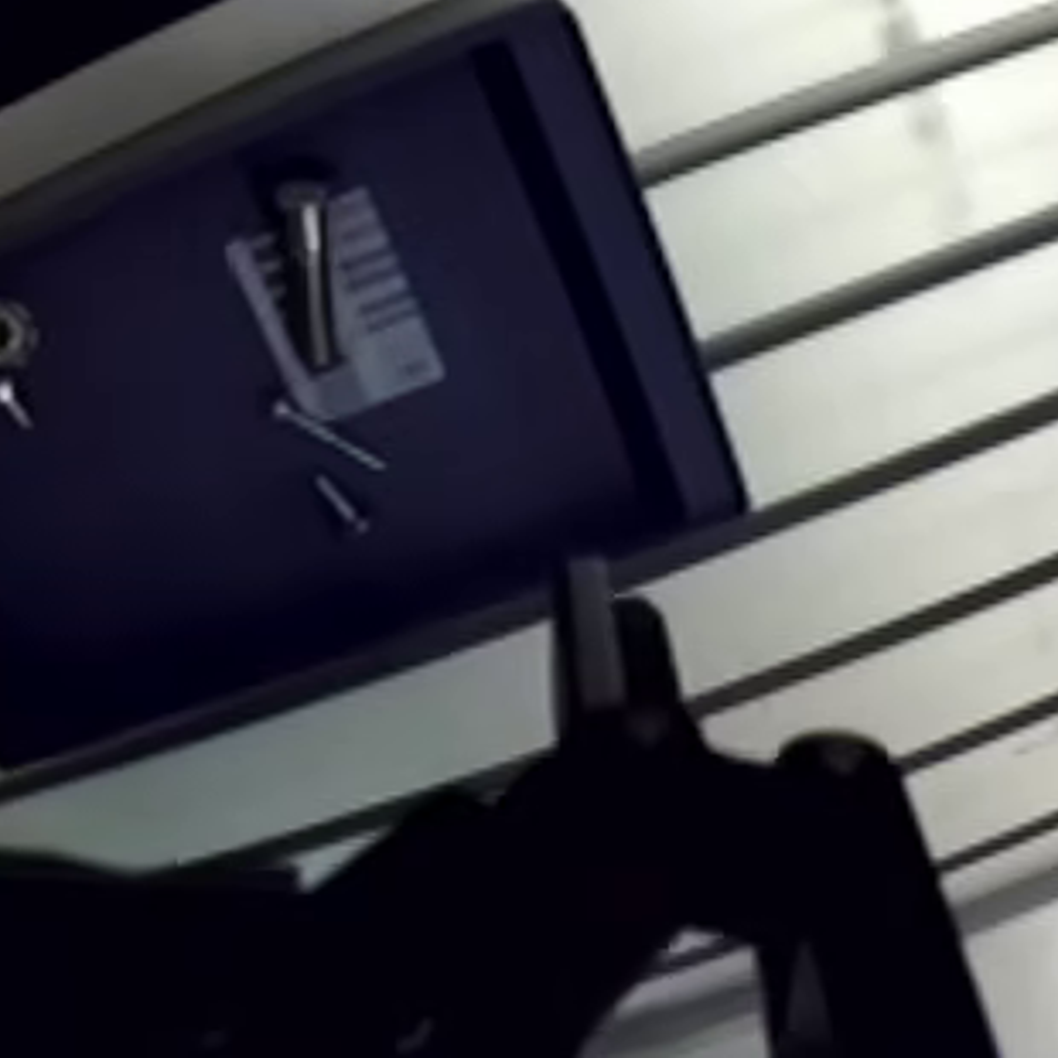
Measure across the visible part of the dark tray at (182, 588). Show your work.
True span ≈ 12.7 cm
Edges: (155, 179), (366, 661)
Apparent span = √((366 − 155)² + (661 − 179)²) = 526 px
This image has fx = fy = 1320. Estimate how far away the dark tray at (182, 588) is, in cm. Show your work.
Depth = focal length × true span ÷ apparent span = 1320 × 12.7 ÷ 526 = 31.9 cm
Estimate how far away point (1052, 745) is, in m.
0.377
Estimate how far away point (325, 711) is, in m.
0.359
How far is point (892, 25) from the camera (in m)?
0.284
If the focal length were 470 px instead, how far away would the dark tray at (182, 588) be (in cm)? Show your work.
Depth = focal length × true span ÷ apparent span = 470 × 12.7 ÷ 526 = 11.3 cm
